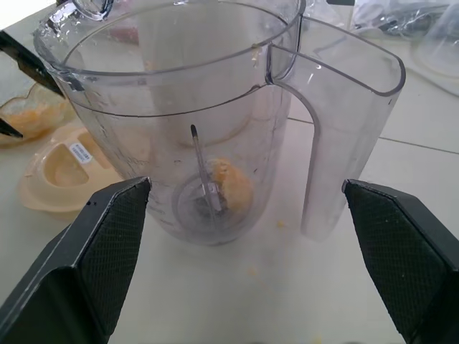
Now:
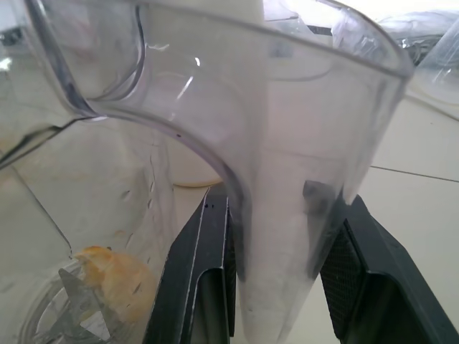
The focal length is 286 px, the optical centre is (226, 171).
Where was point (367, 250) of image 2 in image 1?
on the gripper
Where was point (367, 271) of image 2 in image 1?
on the gripper
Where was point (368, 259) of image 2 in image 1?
on the gripper
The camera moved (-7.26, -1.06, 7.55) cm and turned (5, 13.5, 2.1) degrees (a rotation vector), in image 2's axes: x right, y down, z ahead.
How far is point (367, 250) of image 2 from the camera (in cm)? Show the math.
Same point in image 1: it moves with the camera, so can't triangulate
Estimated depth ≈ 6.3 cm
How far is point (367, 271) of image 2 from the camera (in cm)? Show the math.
Same point in image 1: it moves with the camera, so can't triangulate
Estimated depth ≈ 5.8 cm
